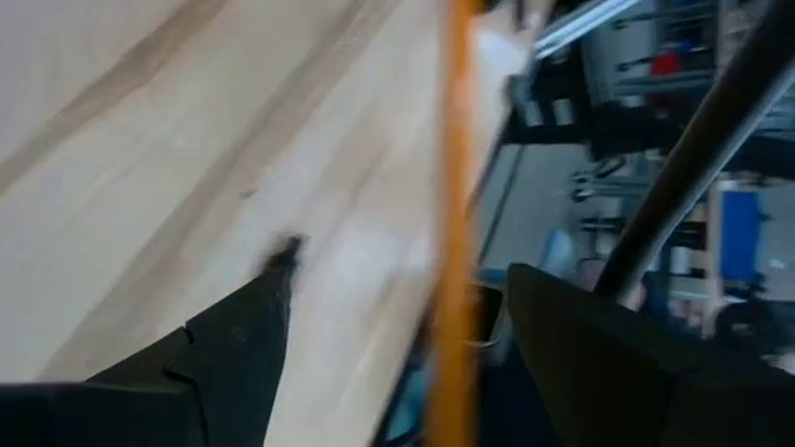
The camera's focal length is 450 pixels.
> To point the jaws dead-on at the pencil at (462, 197), how much should they move horizontally and vertically in the end effector's frame?
[a] right: 12mm; up: 24mm [b] right: 12mm; down: 24mm
a
> Estimate the distance from the camera to the pencil at (462, 197).
[a] 323mm [b] 174mm [c] 599mm [d] 94mm
d
